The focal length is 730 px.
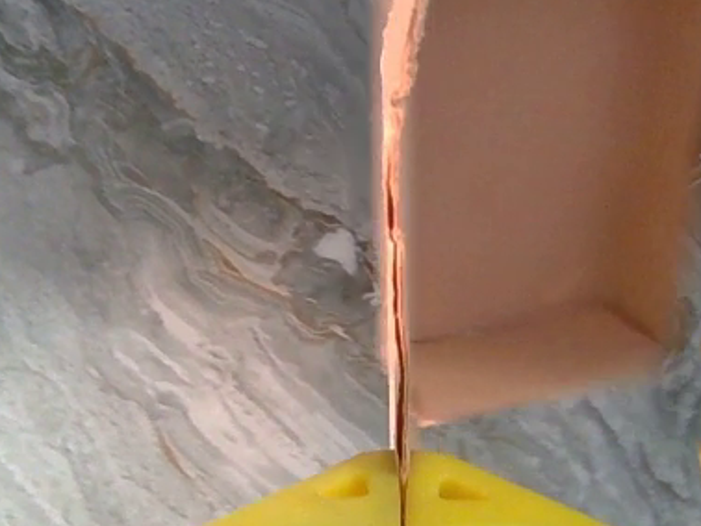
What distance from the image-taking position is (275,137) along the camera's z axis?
1.096 ft

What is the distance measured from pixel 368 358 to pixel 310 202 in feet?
0.248

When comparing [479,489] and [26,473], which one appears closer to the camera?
[479,489]

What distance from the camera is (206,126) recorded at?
1.066ft

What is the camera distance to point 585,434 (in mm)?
363

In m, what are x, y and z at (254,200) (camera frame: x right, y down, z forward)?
(-0.042, -0.028, 0.327)

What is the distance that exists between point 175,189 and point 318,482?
25.0cm

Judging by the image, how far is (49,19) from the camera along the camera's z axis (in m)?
0.310

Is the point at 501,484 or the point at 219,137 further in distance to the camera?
the point at 219,137

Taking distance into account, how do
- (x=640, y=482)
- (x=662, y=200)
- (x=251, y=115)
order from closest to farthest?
1. (x=662, y=200)
2. (x=251, y=115)
3. (x=640, y=482)

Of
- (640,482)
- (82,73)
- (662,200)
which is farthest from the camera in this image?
(640,482)

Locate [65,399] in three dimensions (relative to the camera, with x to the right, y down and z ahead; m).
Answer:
(-0.111, 0.053, 0.292)

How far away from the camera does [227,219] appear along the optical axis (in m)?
0.322

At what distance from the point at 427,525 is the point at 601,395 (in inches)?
12.77

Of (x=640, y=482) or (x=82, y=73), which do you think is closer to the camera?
(x=82, y=73)

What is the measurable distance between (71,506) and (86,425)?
3.0 cm

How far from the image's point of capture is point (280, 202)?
33.1cm

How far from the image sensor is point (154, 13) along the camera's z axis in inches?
12.77

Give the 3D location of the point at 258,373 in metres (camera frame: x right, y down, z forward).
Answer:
(-0.039, 0.047, 0.317)

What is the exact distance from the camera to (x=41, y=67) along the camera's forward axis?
306mm

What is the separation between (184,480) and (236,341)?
0.193ft

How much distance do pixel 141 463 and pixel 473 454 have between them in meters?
0.148

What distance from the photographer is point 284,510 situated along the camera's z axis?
0.076 meters
